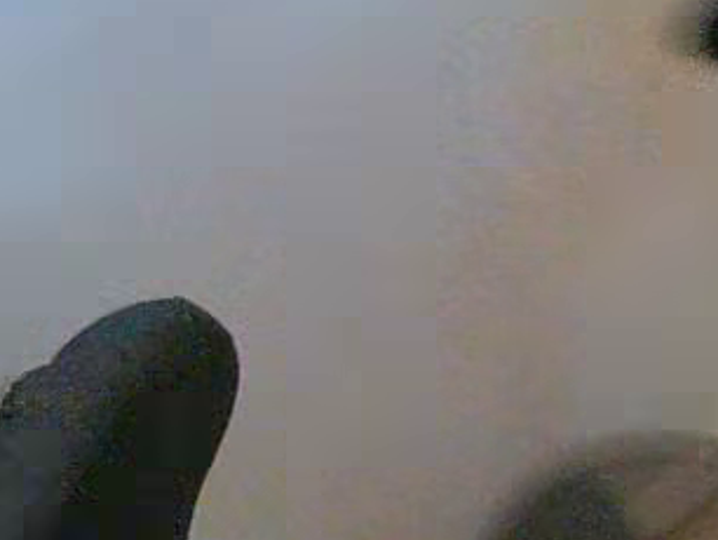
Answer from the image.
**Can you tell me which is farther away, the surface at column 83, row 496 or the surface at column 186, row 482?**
surface at column 186, row 482

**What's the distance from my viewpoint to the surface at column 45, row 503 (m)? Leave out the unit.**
0.068

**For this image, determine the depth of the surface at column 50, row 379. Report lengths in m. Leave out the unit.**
0.084

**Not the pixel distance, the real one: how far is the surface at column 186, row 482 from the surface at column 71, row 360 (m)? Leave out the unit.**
0.016

